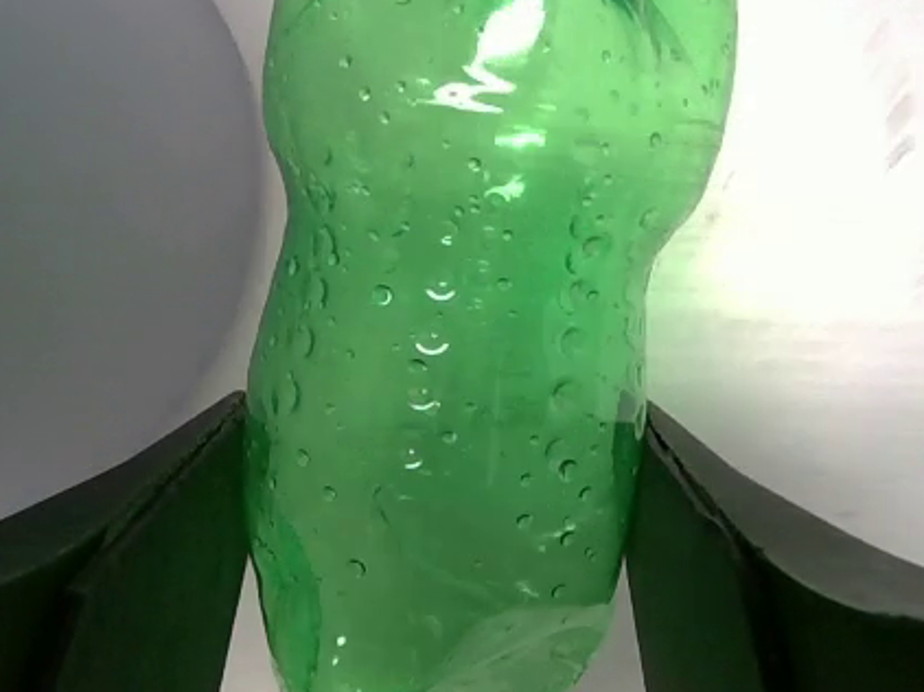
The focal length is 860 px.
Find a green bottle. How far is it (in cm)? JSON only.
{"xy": [493, 106], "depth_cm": 10.7}
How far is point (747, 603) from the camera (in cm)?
7.6
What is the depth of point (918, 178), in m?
0.204
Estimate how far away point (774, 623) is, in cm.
6.9
